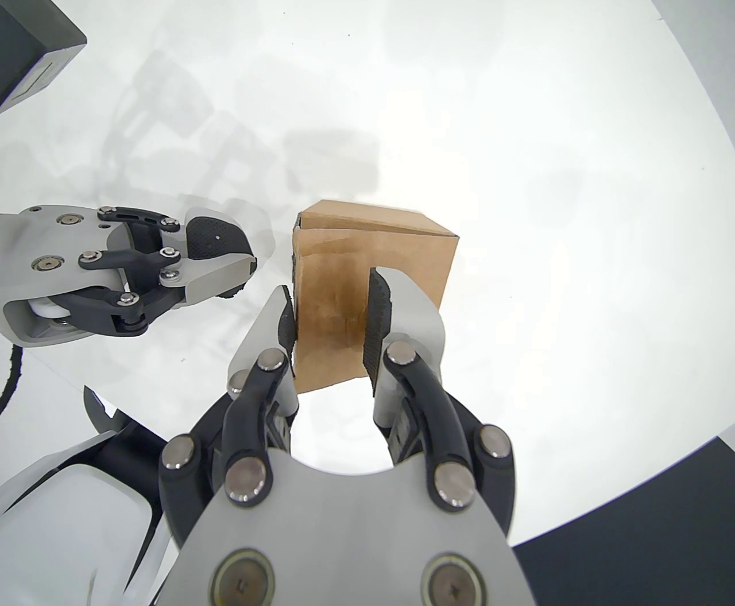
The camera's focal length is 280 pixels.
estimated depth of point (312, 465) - 324 mm
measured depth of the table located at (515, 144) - 184 mm
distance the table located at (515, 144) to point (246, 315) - 255 mm
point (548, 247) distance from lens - 209 mm
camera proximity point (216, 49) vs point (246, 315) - point (216, 49)
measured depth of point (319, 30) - 167 mm
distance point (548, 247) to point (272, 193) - 220 mm
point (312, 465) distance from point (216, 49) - 403 mm
